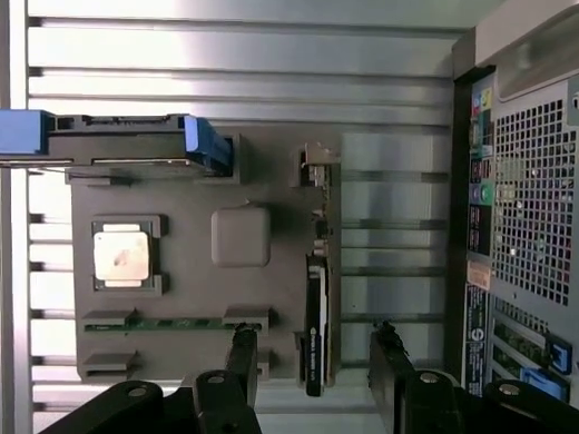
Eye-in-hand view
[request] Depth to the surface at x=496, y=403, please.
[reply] About 3.7 inches from the camera.
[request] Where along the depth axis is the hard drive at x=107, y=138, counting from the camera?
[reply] Estimated at 8.1 inches.
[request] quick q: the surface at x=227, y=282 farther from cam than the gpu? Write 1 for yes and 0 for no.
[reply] 1
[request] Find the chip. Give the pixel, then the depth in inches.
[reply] x=123, y=254, 13.4 inches
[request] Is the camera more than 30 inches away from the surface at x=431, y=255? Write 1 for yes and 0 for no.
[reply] 0
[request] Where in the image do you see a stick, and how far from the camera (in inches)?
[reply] x=157, y=325, 13.6 inches
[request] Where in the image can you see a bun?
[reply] I don't see any bun in this image.
